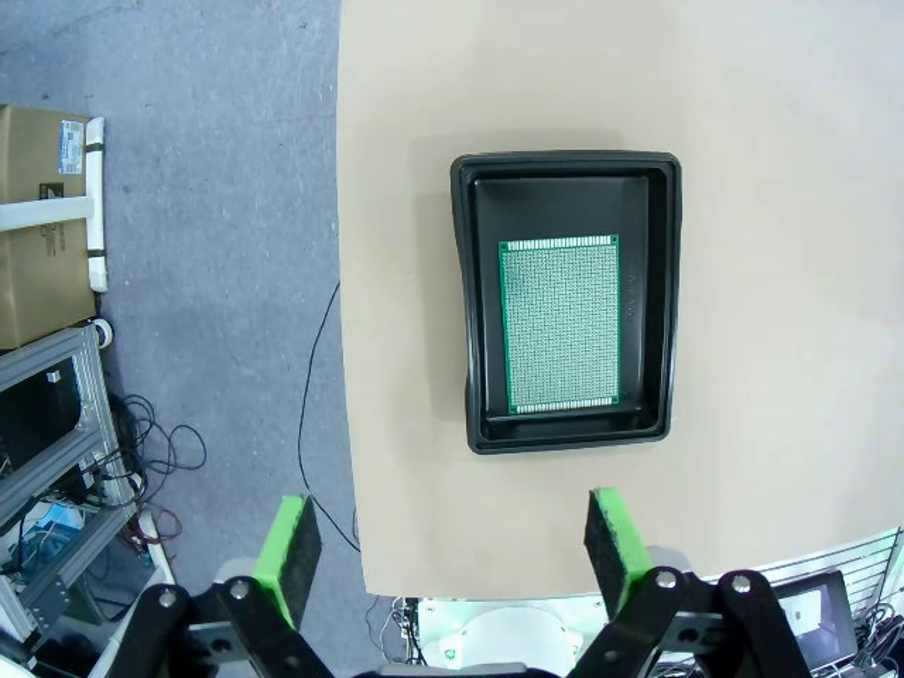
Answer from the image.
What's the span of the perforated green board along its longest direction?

4.6 inches

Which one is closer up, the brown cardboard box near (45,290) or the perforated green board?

the perforated green board

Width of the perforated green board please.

3.1 inches

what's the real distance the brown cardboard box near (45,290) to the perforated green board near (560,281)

51.3 inches

